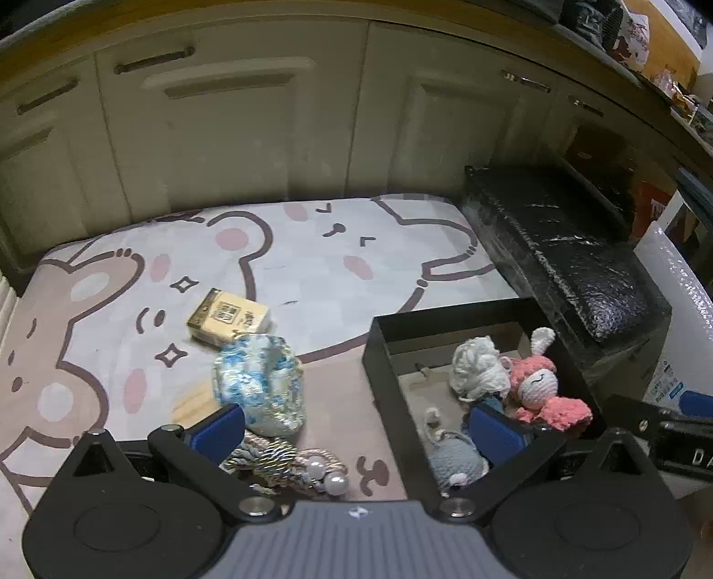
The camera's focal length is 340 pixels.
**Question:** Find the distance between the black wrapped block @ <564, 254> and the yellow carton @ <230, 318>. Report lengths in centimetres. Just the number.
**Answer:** 42.9

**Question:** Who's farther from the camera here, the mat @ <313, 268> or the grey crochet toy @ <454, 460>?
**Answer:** mat

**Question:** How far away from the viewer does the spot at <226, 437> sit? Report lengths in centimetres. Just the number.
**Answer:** 11.5

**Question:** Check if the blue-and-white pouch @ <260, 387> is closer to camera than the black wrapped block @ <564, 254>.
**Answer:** Yes.

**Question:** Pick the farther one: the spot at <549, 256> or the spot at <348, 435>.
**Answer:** spot at <549, 256>

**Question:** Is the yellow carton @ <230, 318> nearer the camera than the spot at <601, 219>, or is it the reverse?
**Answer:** yellow carton @ <230, 318>

